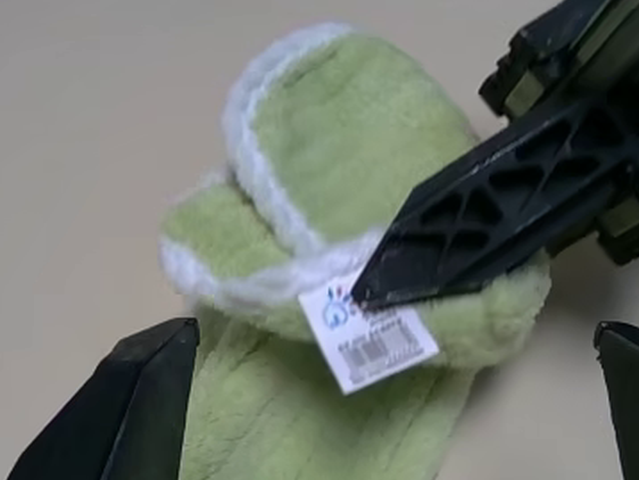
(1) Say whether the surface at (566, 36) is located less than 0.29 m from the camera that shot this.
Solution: yes
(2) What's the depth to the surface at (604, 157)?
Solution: roughly 0.183 m
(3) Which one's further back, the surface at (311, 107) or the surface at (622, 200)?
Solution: the surface at (311, 107)
